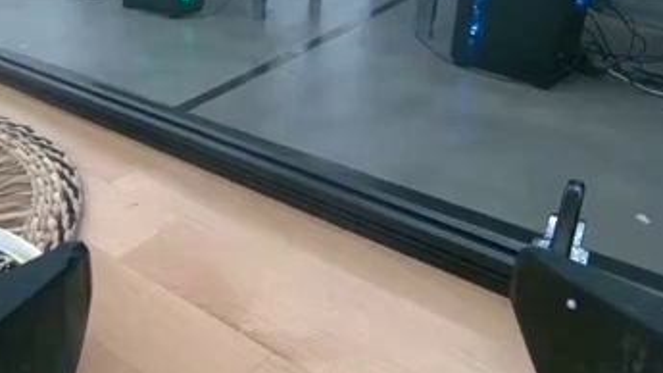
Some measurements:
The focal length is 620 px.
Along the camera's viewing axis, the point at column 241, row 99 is 99.2 in out.
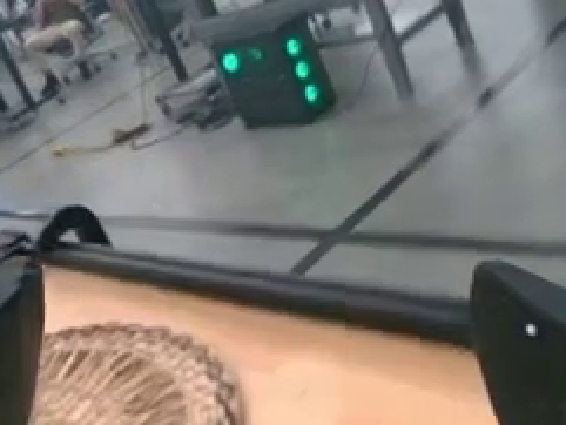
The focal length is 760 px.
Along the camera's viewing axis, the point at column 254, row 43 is 142.9 in out.
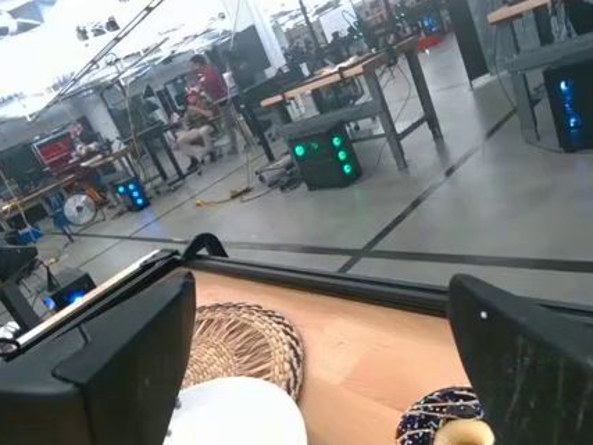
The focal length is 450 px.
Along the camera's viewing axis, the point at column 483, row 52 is 169.0 in out.
